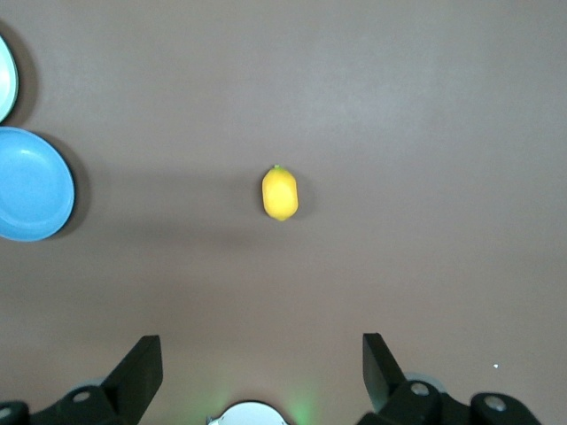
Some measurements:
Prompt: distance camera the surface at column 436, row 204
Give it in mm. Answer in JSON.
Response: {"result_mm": 599}

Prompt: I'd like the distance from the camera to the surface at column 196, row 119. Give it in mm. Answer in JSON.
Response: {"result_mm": 576}

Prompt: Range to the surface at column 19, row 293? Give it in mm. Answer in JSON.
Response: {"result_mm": 659}

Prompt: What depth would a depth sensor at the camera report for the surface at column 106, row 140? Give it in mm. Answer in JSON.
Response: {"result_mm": 587}

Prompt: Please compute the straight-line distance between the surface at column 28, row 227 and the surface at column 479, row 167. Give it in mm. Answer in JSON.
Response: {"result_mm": 802}

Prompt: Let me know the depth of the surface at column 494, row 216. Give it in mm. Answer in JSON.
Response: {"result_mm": 601}

